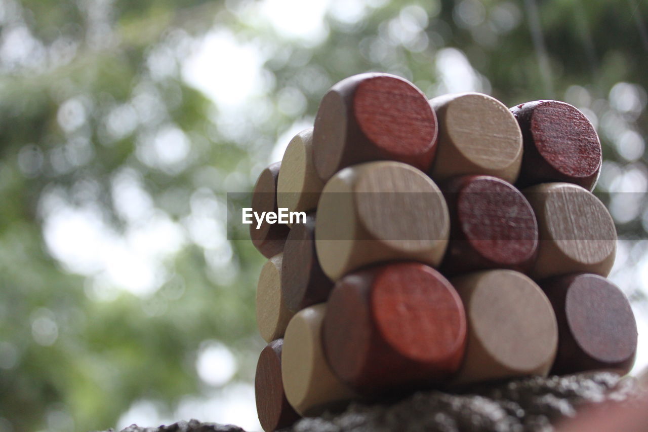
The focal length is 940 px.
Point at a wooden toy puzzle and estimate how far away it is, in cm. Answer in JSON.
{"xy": [432, 249], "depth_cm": 16.0}
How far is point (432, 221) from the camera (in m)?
0.161
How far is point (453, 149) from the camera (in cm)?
17.1
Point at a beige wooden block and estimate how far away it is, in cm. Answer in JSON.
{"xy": [379, 218], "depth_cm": 15.8}
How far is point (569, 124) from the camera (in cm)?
18.4
